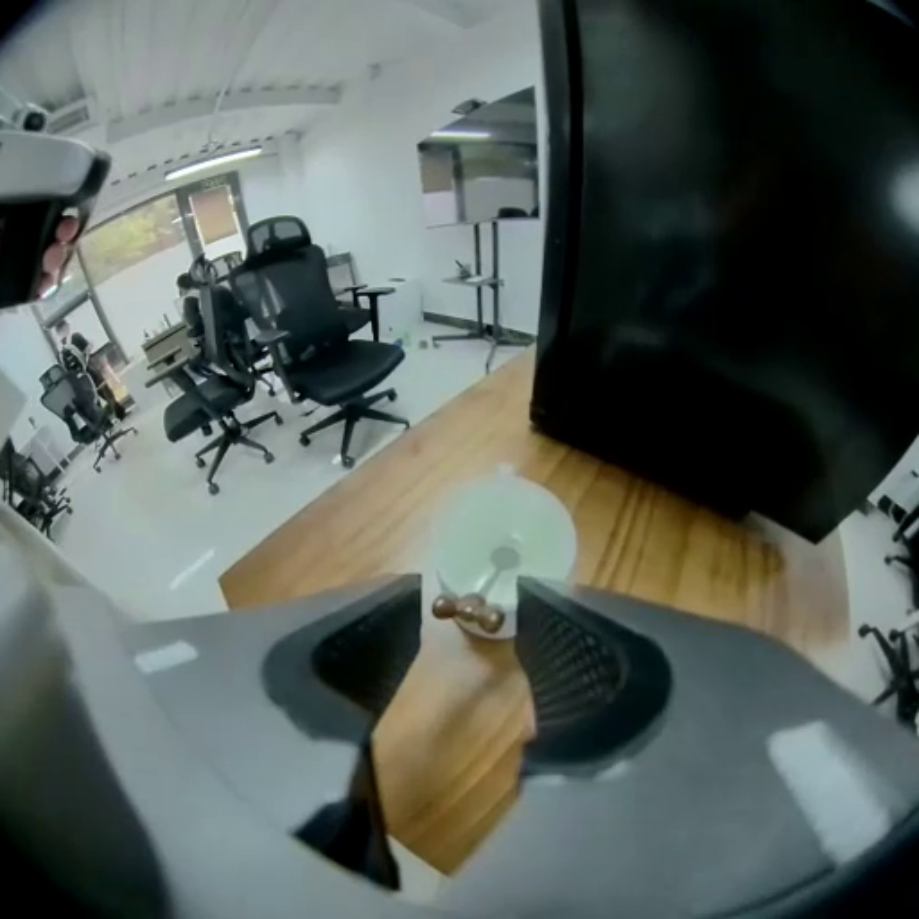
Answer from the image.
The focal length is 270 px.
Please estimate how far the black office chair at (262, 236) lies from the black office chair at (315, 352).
63.1 centimetres
